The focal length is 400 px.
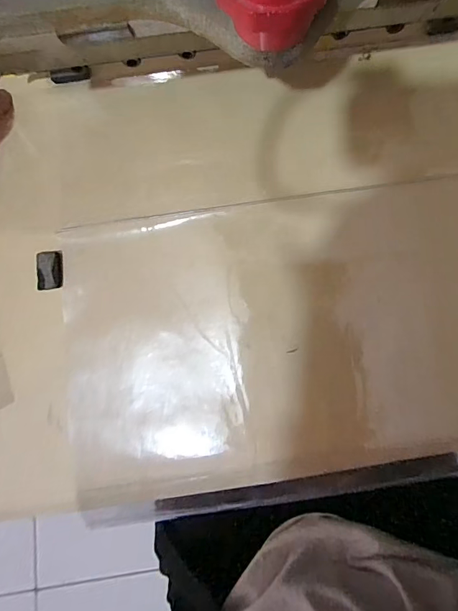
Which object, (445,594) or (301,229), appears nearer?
(301,229)

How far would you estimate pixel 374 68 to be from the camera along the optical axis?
0.747 feet

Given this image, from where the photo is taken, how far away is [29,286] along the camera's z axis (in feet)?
0.84

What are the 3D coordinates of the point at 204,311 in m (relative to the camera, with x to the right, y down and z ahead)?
(-0.014, -0.001, 0.257)

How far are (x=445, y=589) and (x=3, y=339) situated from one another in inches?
16.81

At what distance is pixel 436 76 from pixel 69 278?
268mm

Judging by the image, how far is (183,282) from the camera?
0.26 m

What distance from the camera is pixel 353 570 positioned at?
440 mm

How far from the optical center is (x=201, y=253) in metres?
0.25

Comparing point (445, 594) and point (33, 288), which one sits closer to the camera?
point (33, 288)

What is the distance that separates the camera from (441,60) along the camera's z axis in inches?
8.86

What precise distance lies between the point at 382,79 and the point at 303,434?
8.85 inches

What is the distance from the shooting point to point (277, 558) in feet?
1.52

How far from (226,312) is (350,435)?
99 mm

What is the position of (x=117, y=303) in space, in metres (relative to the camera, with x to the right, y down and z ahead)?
(-0.066, -0.006, 0.259)

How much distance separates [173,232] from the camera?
0.25m

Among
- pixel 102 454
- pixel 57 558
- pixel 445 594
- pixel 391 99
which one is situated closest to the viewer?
pixel 391 99

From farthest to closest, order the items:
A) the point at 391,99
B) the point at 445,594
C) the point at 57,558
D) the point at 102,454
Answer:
the point at 57,558 → the point at 445,594 → the point at 102,454 → the point at 391,99

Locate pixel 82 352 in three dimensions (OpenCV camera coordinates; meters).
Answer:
(-0.085, 0.022, 0.262)

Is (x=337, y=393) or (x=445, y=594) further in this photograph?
(x=445, y=594)

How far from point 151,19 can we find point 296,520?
0.48m

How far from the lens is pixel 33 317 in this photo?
0.852 feet

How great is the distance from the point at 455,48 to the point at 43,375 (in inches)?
13.17
